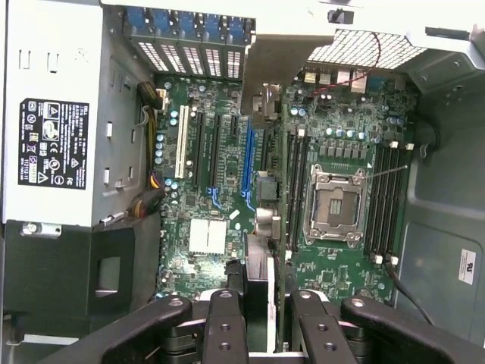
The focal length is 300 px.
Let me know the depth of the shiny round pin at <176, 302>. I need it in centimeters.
That's 10.0 centimeters.
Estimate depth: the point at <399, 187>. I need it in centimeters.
37.6 centimeters from the camera.
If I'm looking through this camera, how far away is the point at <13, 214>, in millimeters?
Approximately 222 millimeters.
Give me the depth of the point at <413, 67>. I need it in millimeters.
Around 311 millimeters.
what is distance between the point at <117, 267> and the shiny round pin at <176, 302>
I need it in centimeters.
~17.1 centimeters
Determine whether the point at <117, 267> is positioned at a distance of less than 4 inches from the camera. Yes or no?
no
